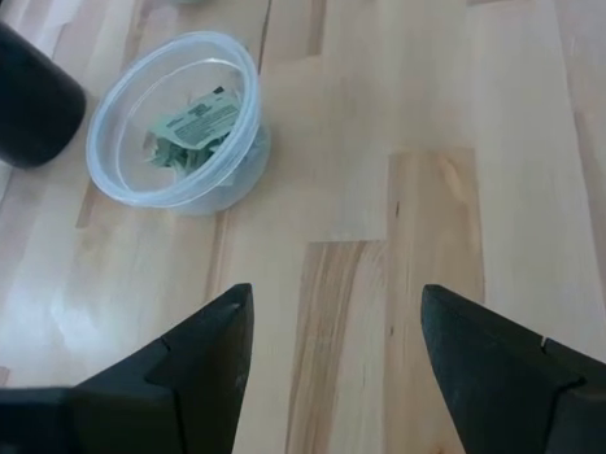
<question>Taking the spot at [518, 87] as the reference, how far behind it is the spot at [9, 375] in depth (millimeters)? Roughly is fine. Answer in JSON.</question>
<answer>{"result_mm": 53}</answer>
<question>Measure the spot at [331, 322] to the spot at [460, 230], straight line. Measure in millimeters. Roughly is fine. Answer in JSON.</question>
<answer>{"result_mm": 74}</answer>
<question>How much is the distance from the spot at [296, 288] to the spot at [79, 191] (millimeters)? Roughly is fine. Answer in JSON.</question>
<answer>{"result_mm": 192}</answer>
